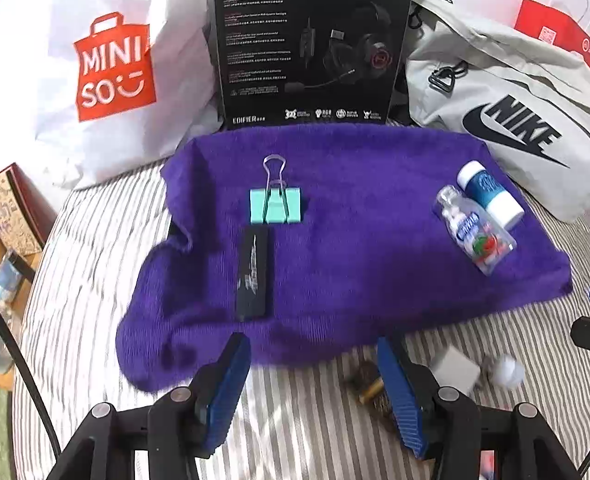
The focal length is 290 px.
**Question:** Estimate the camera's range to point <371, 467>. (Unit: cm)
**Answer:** 12.5 cm.

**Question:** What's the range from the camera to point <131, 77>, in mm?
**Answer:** 194 mm.

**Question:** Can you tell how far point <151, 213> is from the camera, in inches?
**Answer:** 10.1 in.

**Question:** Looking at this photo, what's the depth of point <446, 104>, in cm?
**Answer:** 29.0 cm.

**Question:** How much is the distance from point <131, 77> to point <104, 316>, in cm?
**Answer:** 20.7 cm.

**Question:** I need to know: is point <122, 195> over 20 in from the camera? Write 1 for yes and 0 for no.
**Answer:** 0

